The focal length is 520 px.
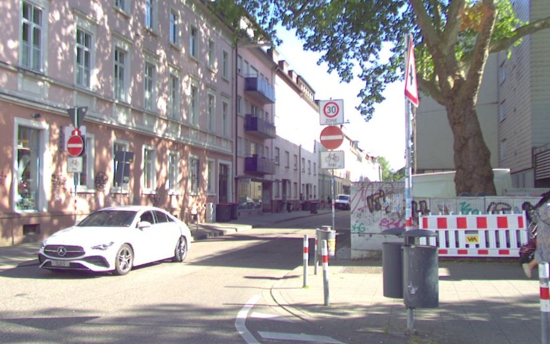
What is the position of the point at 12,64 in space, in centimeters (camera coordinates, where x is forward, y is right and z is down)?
(1479, -779, -310)

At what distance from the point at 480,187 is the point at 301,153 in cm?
3677

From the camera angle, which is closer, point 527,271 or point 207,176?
point 527,271

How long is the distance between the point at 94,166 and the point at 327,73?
49.3 ft

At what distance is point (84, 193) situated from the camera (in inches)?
711

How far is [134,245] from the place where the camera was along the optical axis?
1080 cm

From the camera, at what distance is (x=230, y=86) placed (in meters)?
34.2

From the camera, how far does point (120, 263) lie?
10325mm

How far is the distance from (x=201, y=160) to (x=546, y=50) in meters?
20.1

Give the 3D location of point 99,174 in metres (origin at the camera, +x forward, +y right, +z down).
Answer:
(19.06, -6.64, 0.09)

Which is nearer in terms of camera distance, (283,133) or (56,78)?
(56,78)

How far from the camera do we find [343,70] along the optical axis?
28372mm

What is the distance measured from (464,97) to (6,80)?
51.7 feet

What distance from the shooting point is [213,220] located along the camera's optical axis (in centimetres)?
2950

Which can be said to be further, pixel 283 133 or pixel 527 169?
pixel 283 133

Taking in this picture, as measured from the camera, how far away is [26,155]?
1664cm

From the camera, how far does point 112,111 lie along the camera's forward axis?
2002 centimetres

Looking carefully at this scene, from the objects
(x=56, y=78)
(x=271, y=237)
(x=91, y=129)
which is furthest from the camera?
(x=271, y=237)

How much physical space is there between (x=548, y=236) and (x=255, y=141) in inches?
1209

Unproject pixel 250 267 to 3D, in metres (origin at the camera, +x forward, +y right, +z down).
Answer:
(12.47, -0.62, 2.22)

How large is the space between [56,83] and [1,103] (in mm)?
2524

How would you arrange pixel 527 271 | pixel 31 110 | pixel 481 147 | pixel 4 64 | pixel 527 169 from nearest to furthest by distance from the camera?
pixel 527 271
pixel 4 64
pixel 31 110
pixel 481 147
pixel 527 169

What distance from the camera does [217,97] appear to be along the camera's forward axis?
31584 mm
